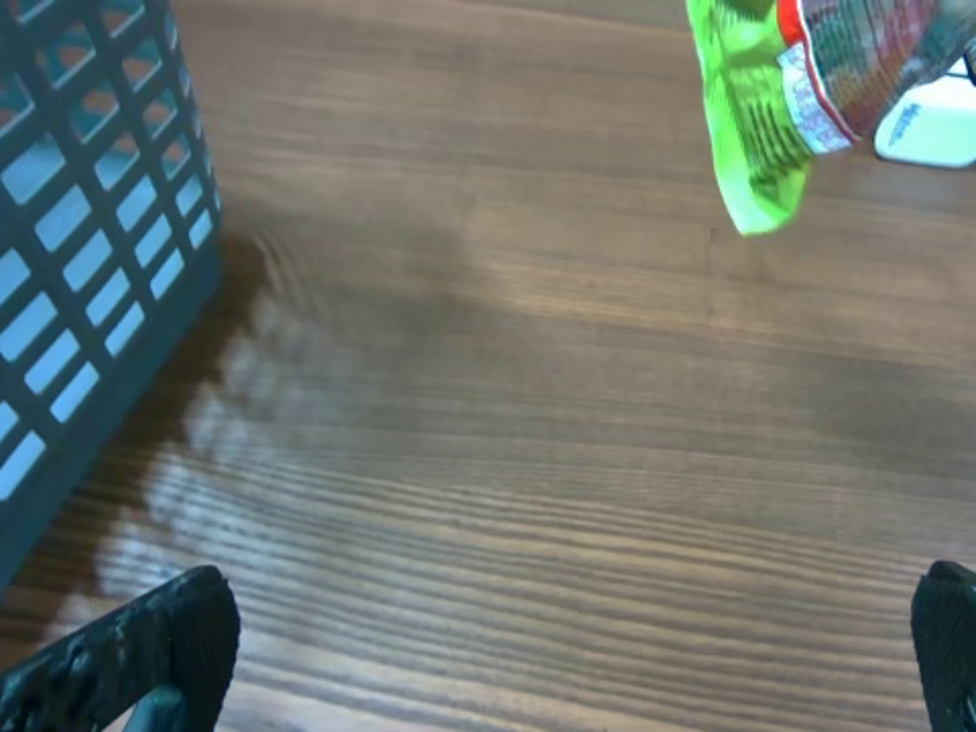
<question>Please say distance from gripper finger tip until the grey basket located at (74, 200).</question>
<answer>The grey basket located at (74, 200) lies roughly 26.0 cm from the fingertips.</answer>
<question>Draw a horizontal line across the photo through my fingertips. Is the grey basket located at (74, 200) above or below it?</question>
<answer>The grey basket located at (74, 200) appears above the fingertips in the photo.</answer>
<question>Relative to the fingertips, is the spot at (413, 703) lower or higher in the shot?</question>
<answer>In the shot, the spot at (413, 703) appears lower than the fingertips.</answer>
